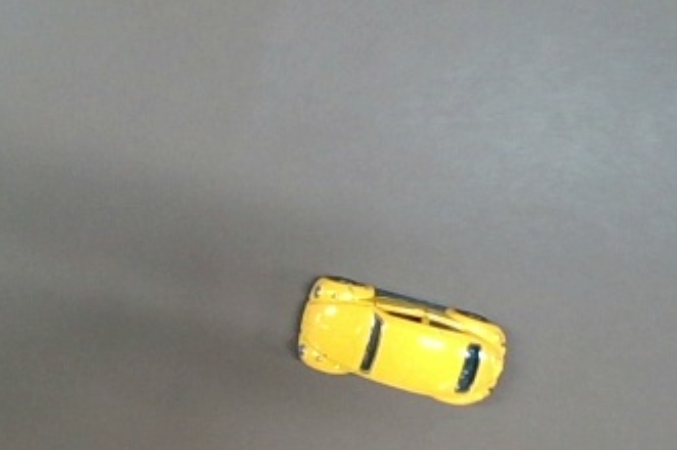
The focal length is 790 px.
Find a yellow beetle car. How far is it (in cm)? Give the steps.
Pixel: (393, 340)
Opposite edges: (304, 318), (502, 367)
Apparent size = sqrt((502 - 304)^2 + (367 - 318)^2) = 204 px
Real size: about 10.1 cm
Distance from the camera = focal length * real size / apparent size = 790 * 10.1 / 204 = 39.1 cm
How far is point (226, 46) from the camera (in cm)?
40.0
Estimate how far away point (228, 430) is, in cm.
42.5
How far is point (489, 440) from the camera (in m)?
0.424
